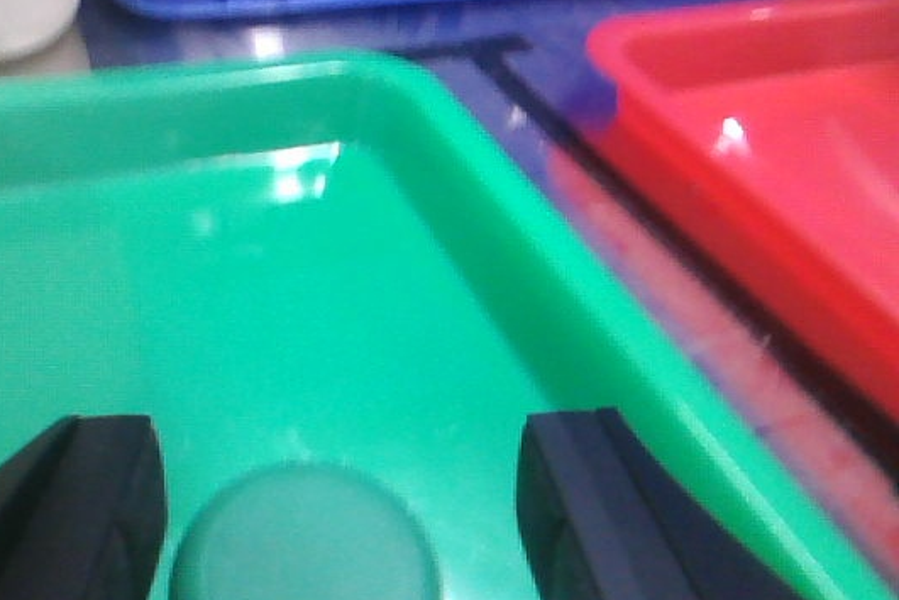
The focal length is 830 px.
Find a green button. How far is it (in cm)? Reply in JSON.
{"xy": [307, 582], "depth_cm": 11.5}
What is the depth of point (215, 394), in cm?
23.1
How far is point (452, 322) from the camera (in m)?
0.257
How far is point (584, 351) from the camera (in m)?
0.228
